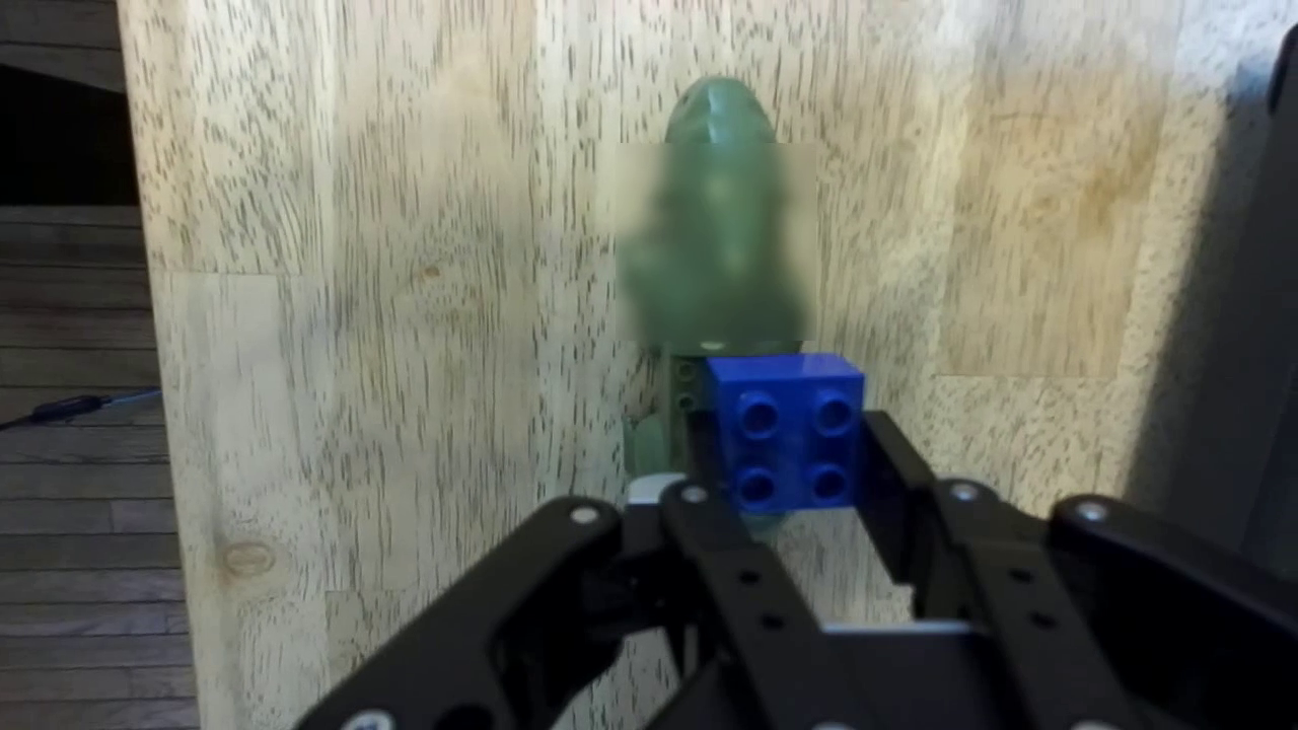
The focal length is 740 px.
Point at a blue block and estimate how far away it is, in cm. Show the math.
Pixel: (791, 435)
Edges: (783, 354), (791, 511)
Size in the image = √((791 - 783)² + (511 - 354)²) = 157 px
Real size ≈ 3.5 cm
Depth = focal length × real size / size in the image = 740 × 3.5 / 157 = 16.5 cm
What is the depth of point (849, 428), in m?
0.158
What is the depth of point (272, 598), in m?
0.233
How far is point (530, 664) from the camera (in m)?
0.099
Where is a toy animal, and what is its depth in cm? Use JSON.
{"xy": [722, 244], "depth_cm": 16.9}
